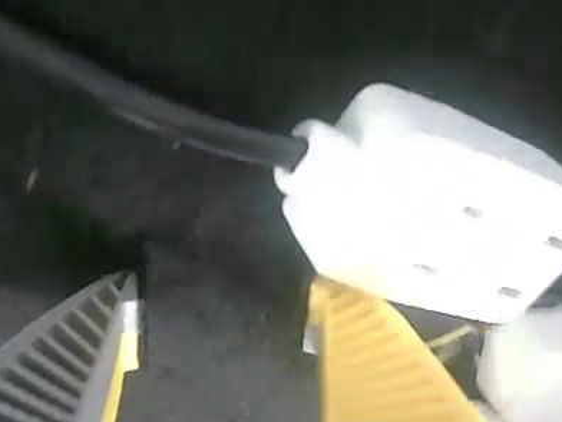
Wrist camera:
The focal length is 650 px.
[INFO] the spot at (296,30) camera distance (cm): 10.2
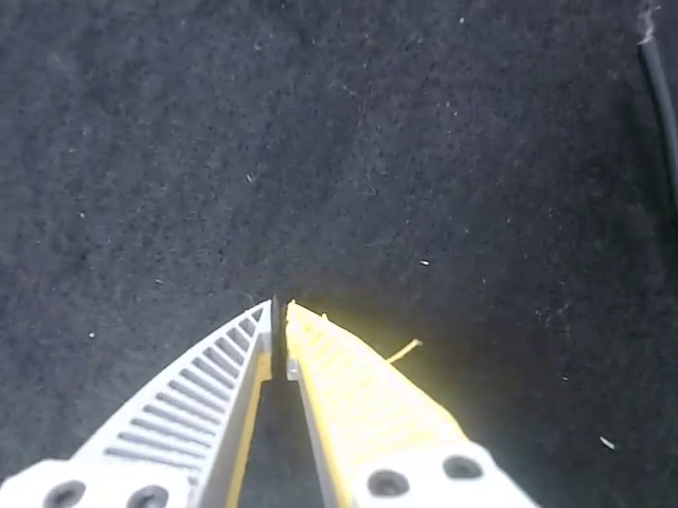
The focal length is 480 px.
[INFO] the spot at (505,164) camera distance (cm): 12.6
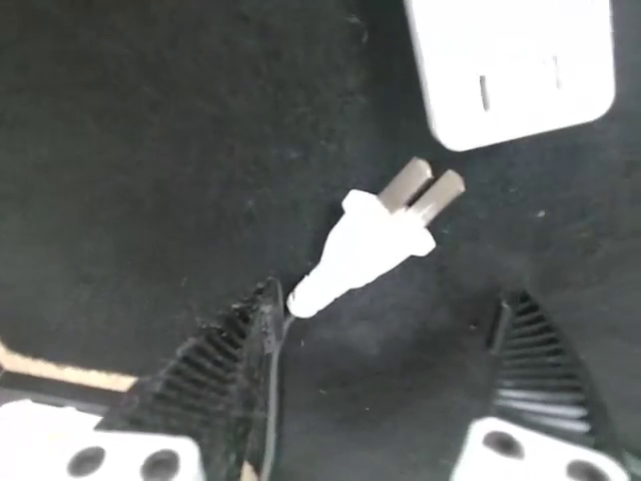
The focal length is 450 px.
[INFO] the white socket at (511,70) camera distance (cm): 8.1
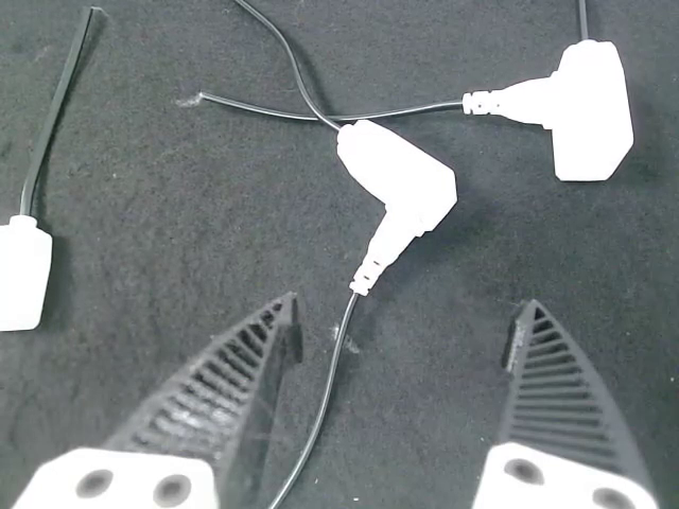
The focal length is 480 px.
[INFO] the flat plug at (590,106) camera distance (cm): 17.9
